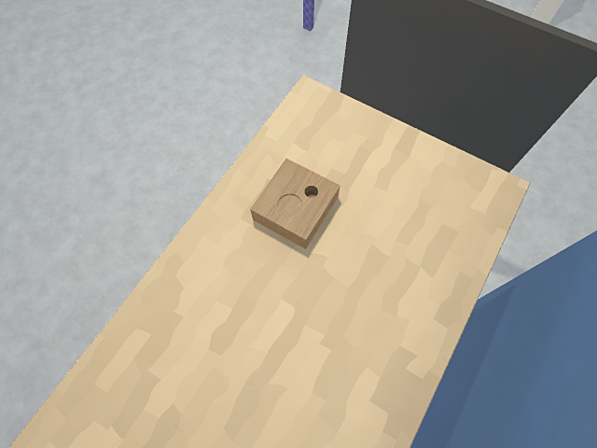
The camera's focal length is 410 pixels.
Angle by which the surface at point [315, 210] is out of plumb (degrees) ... 90 deg
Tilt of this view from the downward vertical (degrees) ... 23 deg
